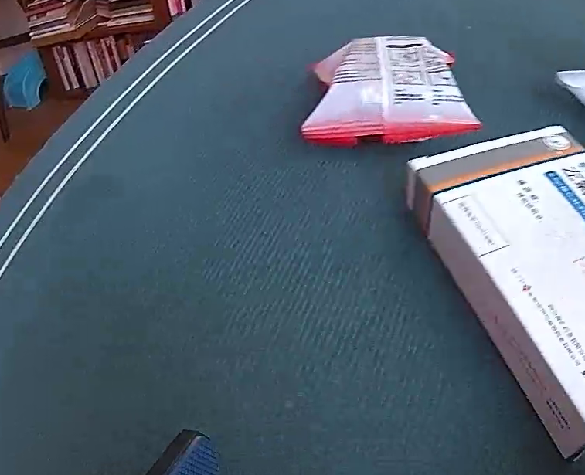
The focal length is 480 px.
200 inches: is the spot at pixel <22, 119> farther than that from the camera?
nope

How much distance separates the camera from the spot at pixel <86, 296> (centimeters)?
16.3

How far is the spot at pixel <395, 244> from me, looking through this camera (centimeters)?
15.2

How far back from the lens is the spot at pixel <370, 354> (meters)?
0.128

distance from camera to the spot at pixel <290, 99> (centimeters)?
21.9

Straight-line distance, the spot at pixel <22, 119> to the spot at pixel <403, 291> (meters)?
2.453

